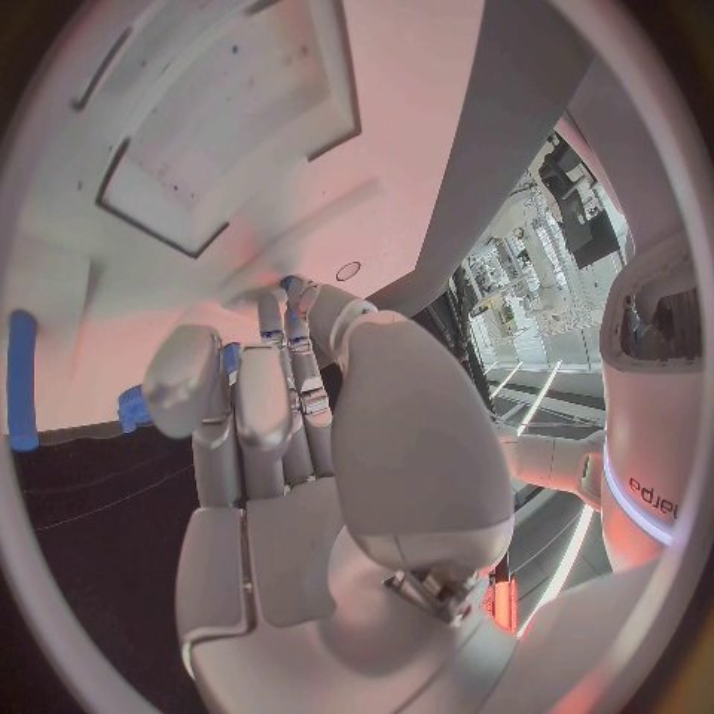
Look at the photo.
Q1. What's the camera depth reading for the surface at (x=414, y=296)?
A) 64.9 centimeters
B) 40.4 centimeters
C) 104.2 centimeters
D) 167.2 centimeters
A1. B) 40.4 centimeters

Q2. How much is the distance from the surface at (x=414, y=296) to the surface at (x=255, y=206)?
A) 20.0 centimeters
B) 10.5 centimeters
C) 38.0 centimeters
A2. C) 38.0 centimeters

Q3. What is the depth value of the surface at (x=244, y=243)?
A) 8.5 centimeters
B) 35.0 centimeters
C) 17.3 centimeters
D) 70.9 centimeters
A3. A) 8.5 centimeters

